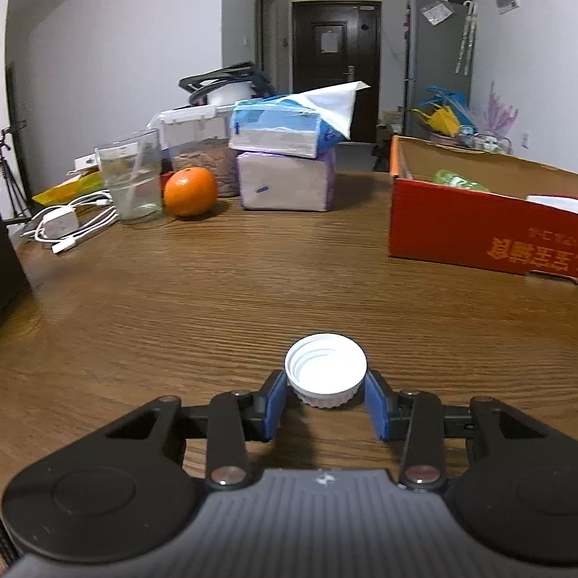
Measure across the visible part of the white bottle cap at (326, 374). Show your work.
True span ≈ 3.6 cm
Edge pixels: (326, 334), (326, 407)
Span in pixels = 407 − 334 = 73 px
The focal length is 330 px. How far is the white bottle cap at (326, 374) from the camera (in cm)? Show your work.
Distance from the camera = focal length × true span / span in pixels = 330 × 3.6 / 73 = 16.3 cm
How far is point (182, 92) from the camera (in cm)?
205.1
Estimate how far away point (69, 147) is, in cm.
229.4
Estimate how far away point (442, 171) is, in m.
0.406
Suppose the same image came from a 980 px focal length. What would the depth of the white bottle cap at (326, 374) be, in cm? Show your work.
Distance from the camera = focal length × true span / span in pixels = 980 × 3.6 / 73 = 48.3 cm
